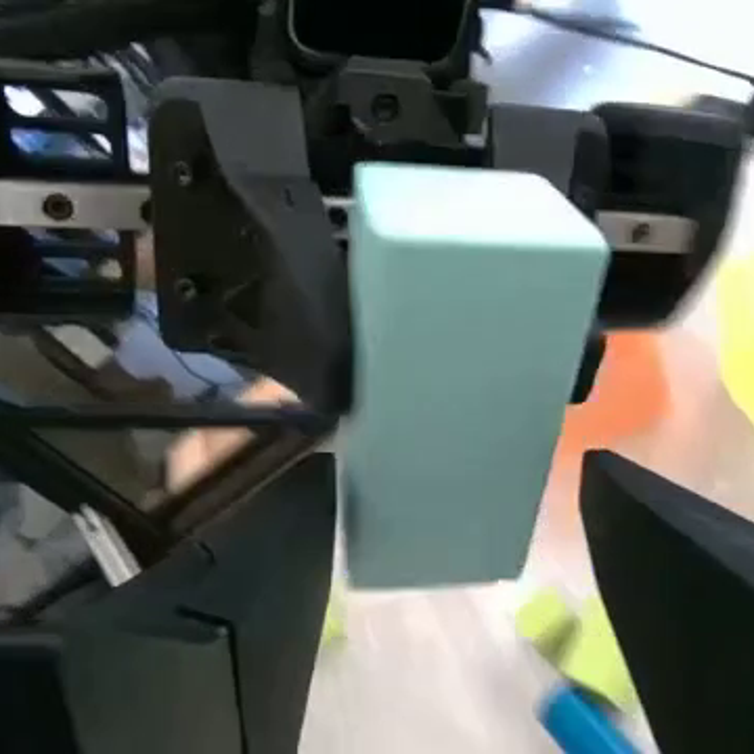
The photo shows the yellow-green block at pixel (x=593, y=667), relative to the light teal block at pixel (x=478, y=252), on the right.
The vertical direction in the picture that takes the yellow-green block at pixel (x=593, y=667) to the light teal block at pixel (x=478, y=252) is up.
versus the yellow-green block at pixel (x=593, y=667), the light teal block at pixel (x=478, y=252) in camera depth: closer
